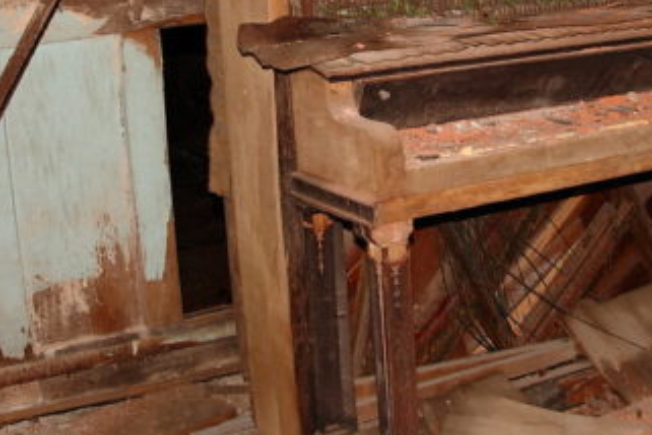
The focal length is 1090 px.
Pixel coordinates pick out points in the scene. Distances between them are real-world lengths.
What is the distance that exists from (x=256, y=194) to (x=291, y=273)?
25 centimetres

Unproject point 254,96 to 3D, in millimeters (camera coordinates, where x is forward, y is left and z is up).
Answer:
(3066, 201, 343)

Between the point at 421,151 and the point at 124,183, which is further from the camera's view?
the point at 124,183

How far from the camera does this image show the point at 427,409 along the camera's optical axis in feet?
11.7

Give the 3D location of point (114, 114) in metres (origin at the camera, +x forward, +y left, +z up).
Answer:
(3.51, 0.68, 0.33)

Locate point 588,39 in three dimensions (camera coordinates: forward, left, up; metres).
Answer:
(2.95, -0.72, 0.49)

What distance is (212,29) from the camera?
3.21 m

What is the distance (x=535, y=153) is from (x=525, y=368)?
1278 mm

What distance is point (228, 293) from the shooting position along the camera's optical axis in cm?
547

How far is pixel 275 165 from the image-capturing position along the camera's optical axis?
3058 mm

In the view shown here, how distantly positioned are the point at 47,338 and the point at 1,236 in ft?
1.25

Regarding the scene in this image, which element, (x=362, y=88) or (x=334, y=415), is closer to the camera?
(x=362, y=88)

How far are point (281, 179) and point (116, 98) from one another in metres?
0.75

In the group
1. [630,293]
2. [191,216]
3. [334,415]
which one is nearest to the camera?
[334,415]

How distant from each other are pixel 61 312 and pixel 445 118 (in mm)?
1509

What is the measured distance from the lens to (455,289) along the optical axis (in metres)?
3.86

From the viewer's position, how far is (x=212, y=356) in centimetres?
382

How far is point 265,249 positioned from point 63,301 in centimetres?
81

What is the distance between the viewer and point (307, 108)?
287 cm

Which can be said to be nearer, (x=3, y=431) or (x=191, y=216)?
(x=3, y=431)

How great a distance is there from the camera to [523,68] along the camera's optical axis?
114 inches

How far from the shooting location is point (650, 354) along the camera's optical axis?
386cm

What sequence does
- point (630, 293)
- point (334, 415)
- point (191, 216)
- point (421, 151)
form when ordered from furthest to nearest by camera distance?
point (191, 216) → point (630, 293) → point (334, 415) → point (421, 151)
